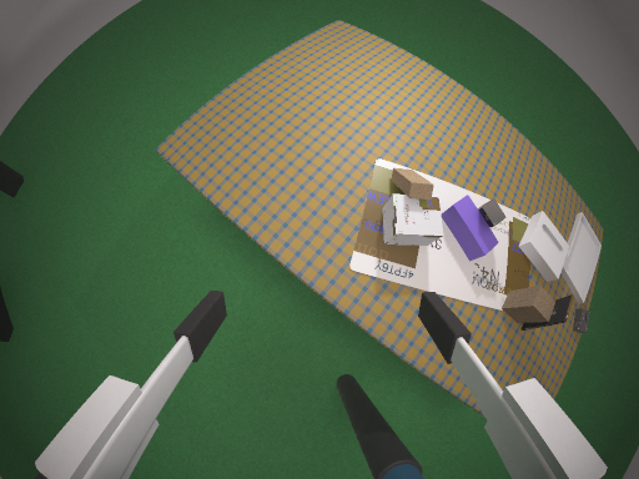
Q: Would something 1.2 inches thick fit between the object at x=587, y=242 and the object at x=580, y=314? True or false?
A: False.
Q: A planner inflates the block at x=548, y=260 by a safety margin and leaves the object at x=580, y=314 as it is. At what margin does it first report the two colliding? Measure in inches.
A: Approx. 6.0 inches.
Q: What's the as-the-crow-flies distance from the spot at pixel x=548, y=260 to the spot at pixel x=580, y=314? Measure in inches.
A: Approx. 8.4 inches.
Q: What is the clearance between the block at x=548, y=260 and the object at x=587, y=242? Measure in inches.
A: Approx. 0.8 inches.
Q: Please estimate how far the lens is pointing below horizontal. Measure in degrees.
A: Approx. 75 degrees.
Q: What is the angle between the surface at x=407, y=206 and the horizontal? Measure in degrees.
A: Approx. 0 degrees.
